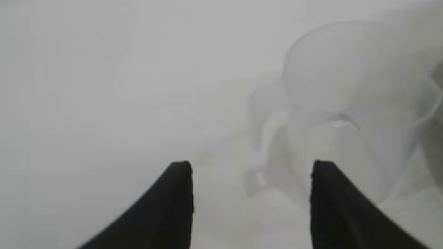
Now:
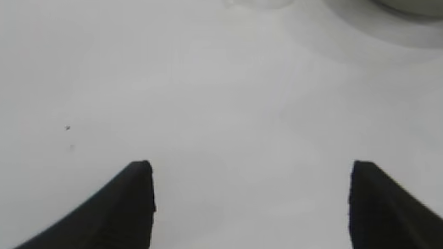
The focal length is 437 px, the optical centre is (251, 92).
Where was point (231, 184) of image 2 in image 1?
out of view
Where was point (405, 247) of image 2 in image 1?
on the gripper
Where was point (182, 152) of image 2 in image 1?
out of view
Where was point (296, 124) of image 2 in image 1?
out of view
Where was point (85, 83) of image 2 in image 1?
out of view
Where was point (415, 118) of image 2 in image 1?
out of view
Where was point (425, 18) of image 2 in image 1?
out of view
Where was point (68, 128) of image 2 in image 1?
out of view
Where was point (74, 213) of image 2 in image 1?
on the gripper
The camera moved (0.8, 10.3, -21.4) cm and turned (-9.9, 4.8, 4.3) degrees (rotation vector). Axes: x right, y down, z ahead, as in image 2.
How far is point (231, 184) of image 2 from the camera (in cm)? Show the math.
Match in image 1: out of view, so can't triangulate
Depth ≈ 35.3 cm
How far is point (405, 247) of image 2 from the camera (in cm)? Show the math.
Match in image 1: it moves with the camera, so can't triangulate
Depth ≈ 8.6 cm
